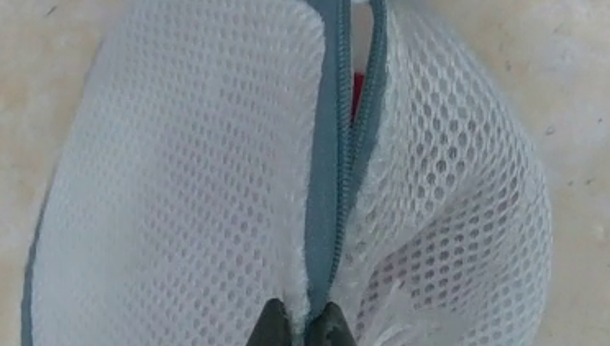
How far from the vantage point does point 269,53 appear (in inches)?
6.96

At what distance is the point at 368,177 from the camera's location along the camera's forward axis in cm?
15.1

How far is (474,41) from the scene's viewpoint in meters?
0.268

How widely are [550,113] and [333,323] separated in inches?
6.26

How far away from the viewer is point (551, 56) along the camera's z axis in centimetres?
25.7

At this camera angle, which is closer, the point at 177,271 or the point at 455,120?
the point at 455,120

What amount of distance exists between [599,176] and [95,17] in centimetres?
22.5

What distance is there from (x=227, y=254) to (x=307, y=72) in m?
0.054

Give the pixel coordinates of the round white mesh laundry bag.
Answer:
(172, 213)

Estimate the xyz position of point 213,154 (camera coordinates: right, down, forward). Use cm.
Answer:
(-2.5, -0.5, 19.4)

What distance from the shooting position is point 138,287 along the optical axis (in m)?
0.213

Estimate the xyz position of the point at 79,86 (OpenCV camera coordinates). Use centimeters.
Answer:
(-10.3, -3.9, 32.7)

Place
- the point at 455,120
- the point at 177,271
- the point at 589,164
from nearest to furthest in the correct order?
the point at 455,120
the point at 177,271
the point at 589,164

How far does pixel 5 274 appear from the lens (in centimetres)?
33.1

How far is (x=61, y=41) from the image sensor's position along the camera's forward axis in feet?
1.095

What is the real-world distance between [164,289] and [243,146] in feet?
0.168

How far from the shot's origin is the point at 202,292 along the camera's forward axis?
19.1cm
